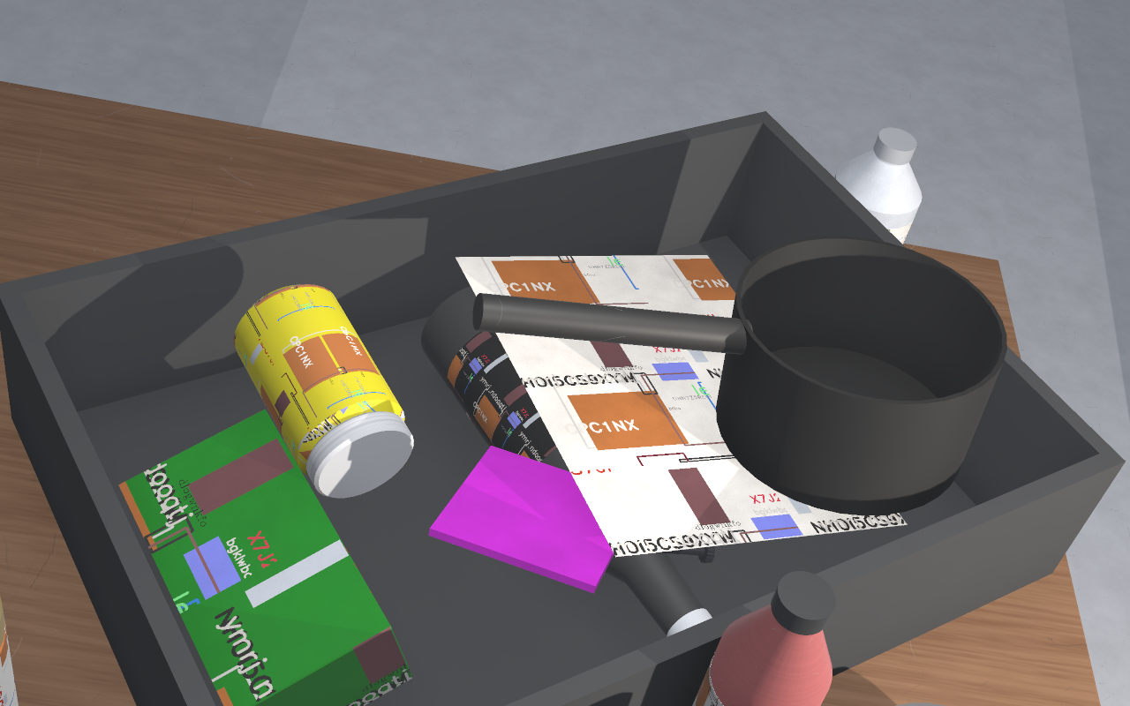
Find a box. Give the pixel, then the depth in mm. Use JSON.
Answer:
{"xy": [263, 574], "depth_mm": 820}

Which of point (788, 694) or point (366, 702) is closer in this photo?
point (788, 694)

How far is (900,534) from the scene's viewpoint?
1030 mm

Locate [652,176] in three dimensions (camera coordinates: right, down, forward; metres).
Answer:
(0.068, -0.136, 1.133)

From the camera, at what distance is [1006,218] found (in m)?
2.71

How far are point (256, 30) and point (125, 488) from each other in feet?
6.60

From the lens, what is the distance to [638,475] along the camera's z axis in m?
0.90

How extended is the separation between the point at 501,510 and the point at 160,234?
1.369 feet

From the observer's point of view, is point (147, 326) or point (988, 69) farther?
point (988, 69)

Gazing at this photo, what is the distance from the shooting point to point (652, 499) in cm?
89.0

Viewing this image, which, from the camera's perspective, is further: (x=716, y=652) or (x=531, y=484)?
(x=531, y=484)

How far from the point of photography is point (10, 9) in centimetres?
264.6

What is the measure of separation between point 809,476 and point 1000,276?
45.5 cm

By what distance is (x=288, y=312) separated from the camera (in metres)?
0.88

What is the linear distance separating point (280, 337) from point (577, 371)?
206mm

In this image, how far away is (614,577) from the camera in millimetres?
926

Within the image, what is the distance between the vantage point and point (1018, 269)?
260.5 centimetres

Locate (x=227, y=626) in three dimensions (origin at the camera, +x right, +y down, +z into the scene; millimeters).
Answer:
(-185, 150, 803)
